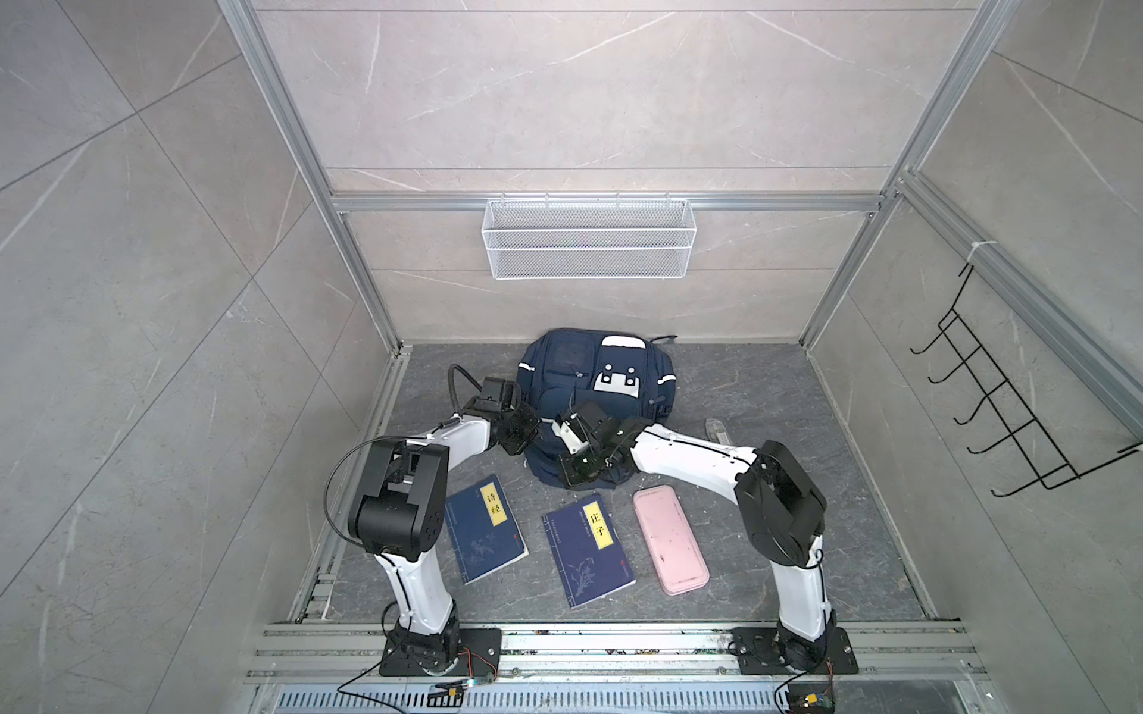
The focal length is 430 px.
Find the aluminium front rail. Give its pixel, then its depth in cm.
(497, 664), 73.8 cm
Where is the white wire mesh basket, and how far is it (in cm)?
(592, 244), 90.1 cm
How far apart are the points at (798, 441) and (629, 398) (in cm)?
41.1
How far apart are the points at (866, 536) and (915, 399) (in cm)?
30.0
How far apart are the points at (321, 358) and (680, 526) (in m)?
0.83
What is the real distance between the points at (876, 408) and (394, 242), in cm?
118.6
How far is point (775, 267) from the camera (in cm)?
108.6
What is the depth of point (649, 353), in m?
1.14
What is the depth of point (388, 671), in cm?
73.4
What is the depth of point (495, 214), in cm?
93.6
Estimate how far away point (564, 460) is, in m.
0.81
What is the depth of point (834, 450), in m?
1.02
